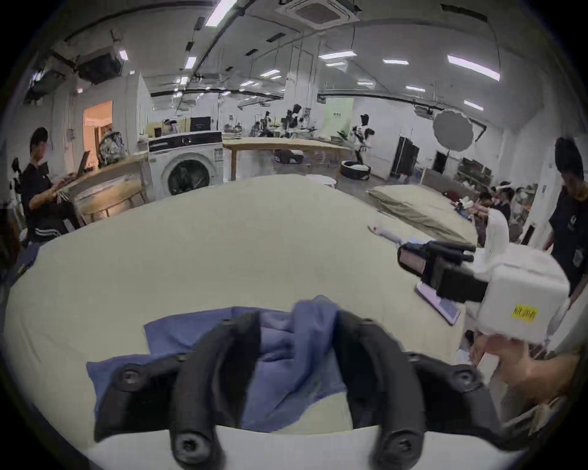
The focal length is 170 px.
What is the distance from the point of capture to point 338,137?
13.960 ft

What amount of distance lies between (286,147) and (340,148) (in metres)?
0.880

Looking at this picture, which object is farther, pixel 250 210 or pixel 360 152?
pixel 360 152

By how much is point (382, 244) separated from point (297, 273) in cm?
34.1

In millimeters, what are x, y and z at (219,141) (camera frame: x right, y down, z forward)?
(-583, -734, 1162)

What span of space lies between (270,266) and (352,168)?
378.2 cm

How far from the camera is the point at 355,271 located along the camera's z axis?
17.53 inches

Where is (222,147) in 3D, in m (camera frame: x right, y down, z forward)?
(-0.570, -0.703, 1.198)

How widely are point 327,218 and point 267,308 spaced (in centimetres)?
45.2

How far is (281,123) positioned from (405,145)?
4.101 meters

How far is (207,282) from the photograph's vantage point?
0.357 metres

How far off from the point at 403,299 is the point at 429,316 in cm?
9.1

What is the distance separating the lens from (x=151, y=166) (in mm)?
901

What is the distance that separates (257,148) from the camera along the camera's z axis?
141.5 cm

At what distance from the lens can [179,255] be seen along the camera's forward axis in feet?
1.356

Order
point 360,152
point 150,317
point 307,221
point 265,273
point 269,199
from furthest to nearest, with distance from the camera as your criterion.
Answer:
point 360,152, point 269,199, point 307,221, point 265,273, point 150,317

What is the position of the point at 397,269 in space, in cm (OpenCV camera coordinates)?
(31.1, 10.4, 46.5)

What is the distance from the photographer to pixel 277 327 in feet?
0.924

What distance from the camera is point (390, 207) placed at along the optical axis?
4.818ft

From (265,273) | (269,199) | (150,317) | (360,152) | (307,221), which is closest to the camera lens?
(150,317)

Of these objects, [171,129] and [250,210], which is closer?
[250,210]

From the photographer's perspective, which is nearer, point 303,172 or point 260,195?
point 260,195

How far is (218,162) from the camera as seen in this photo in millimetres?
1251
